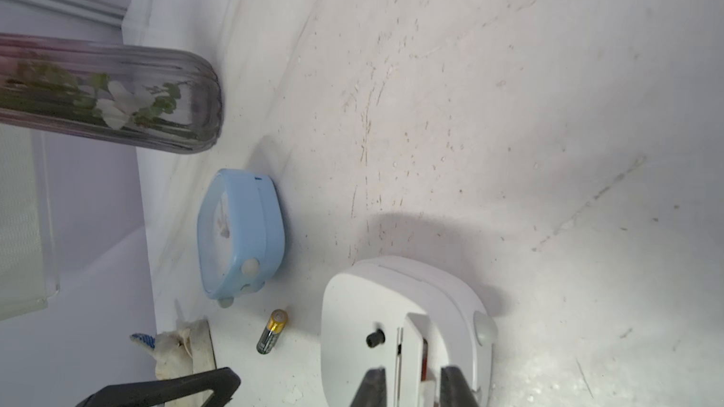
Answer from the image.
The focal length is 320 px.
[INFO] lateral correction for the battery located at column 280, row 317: 0.12 m to the left
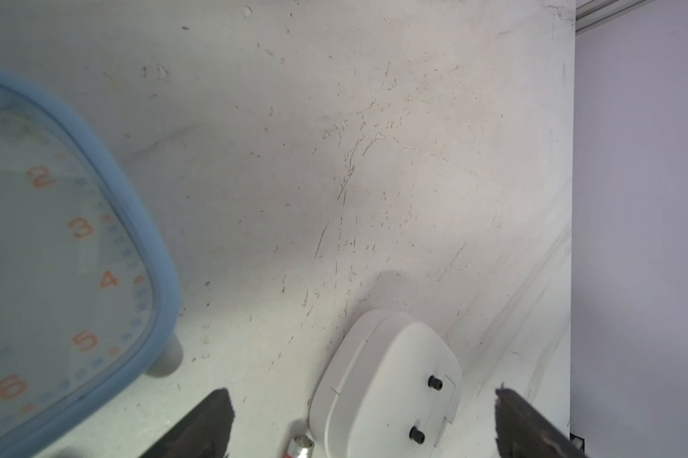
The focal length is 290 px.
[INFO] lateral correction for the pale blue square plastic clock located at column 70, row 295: 0.08 m to the left
